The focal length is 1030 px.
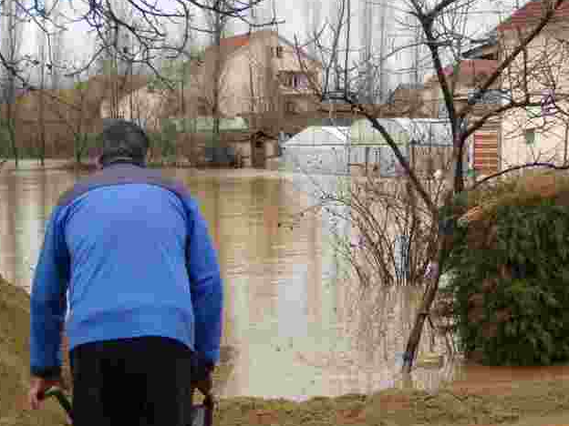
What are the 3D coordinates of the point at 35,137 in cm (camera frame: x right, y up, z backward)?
(-1658, 500, -6821)

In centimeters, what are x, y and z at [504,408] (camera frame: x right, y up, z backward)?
(150, -134, -700)

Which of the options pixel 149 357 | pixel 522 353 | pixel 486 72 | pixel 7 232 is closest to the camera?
pixel 149 357

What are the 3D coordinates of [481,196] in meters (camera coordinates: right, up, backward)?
(1.81, 0.15, -9.51)

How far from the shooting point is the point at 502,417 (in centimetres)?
677

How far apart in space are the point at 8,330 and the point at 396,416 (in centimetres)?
268

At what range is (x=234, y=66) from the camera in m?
74.2

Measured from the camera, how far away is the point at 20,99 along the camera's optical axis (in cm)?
848

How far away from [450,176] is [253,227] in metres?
14.5

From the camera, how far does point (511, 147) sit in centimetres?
3138

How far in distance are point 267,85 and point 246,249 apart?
154ft

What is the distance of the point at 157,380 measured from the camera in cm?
360

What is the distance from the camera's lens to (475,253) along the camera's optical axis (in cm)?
926

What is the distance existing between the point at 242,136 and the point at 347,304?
61.5 m

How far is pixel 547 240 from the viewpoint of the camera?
9203mm

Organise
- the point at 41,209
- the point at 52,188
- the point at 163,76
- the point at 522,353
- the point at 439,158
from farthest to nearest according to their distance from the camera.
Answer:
the point at 52,188
the point at 41,209
the point at 439,158
the point at 522,353
the point at 163,76

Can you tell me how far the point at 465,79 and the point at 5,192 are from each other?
31367 millimetres

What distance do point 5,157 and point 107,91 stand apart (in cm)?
6072

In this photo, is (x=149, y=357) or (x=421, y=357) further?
(x=421, y=357)

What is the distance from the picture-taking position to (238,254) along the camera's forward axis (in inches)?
795

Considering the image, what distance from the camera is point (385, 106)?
10.4 metres

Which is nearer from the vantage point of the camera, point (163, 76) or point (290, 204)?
point (163, 76)

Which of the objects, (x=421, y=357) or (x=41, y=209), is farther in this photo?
(x=41, y=209)
